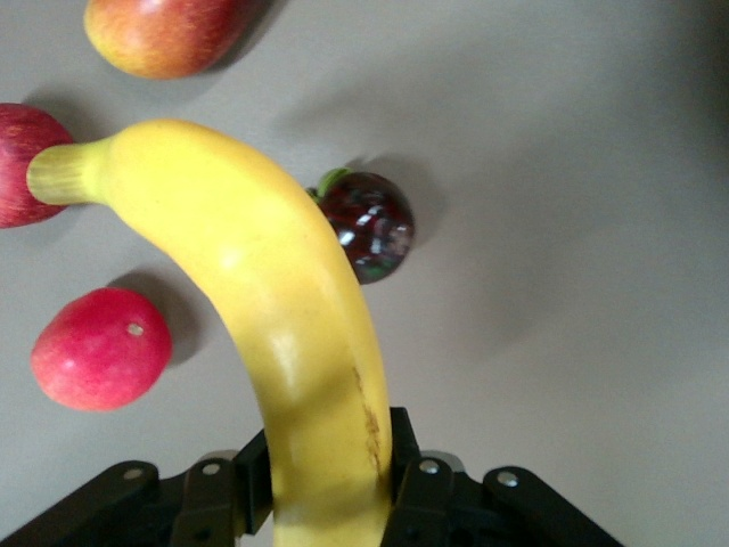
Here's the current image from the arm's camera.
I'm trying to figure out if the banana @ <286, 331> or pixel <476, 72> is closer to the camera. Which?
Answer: banana @ <286, 331>
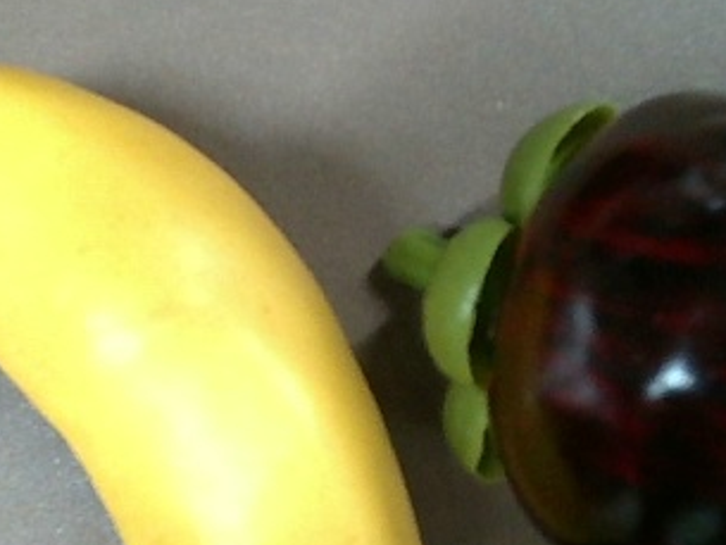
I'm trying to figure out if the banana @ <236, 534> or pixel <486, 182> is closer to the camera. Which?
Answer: banana @ <236, 534>
